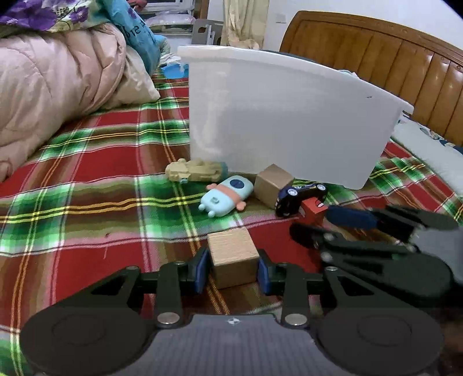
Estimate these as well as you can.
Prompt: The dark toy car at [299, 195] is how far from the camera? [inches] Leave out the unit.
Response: 7.6

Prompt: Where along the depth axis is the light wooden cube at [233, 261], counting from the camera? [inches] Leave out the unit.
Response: 5.0

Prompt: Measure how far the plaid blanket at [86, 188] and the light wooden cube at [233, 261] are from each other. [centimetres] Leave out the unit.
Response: 17.7

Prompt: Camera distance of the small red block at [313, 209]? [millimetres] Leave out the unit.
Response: 189

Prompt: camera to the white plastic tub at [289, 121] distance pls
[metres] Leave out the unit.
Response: 0.200

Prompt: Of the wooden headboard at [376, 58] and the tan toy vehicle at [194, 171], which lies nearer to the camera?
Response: tan toy vehicle

